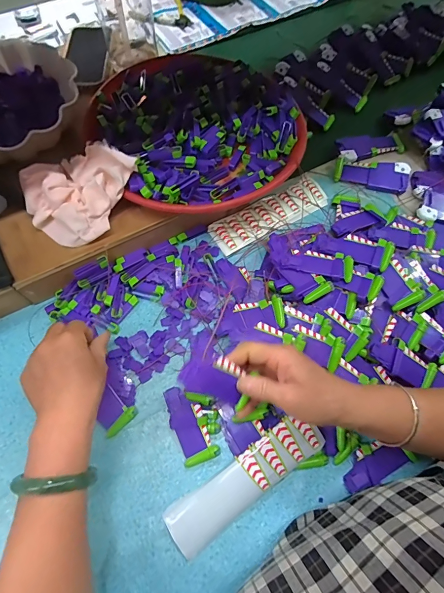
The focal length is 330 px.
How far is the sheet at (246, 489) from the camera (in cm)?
37.0
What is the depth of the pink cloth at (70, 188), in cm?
42.0
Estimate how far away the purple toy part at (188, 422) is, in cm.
39.3
